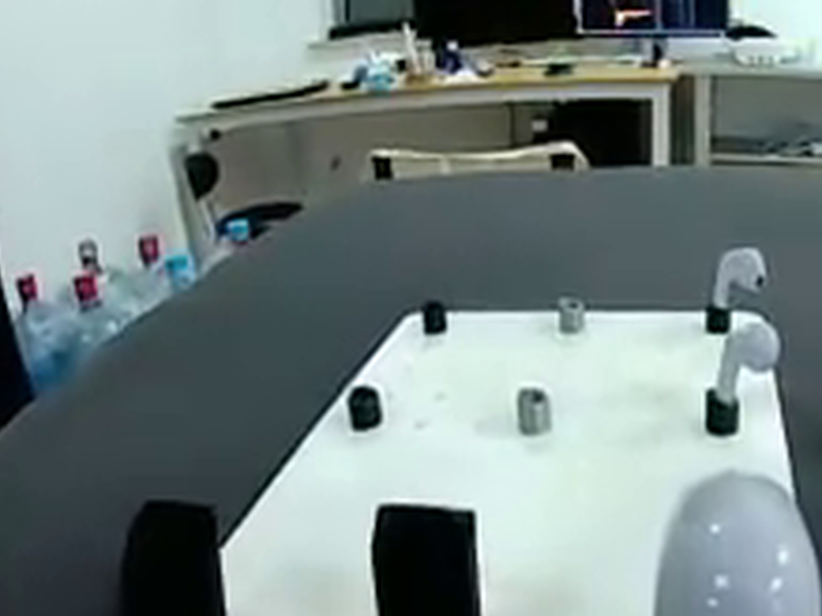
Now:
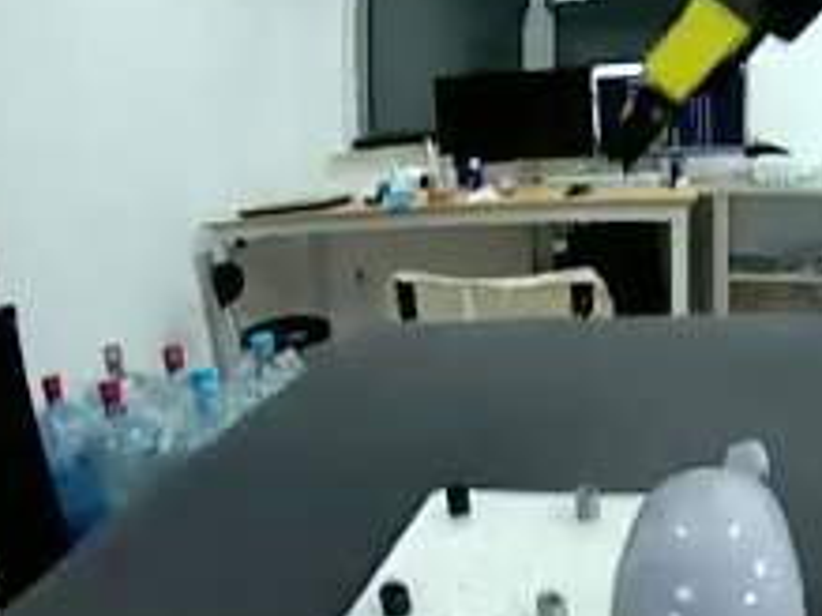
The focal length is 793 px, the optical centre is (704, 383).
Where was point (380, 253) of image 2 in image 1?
[358, 137]
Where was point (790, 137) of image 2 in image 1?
[774, 20]
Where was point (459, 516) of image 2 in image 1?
[435, 333]
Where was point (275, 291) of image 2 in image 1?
[251, 181]
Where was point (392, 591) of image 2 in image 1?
[361, 398]
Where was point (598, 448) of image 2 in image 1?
[583, 276]
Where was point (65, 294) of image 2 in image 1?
[38, 197]
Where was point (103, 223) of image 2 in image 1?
[76, 123]
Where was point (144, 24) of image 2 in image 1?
out of view
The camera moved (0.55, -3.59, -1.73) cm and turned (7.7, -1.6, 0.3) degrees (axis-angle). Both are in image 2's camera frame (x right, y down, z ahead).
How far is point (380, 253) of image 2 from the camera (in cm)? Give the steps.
Same point in image 1: (358, 137)
Lens distortion: too large to triangulate
Depth ≈ 277.9 cm
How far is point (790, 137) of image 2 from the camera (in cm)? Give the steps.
Same point in image 1: (774, 20)
Lens distortion: too large to triangulate
Depth ≈ 278.9 cm
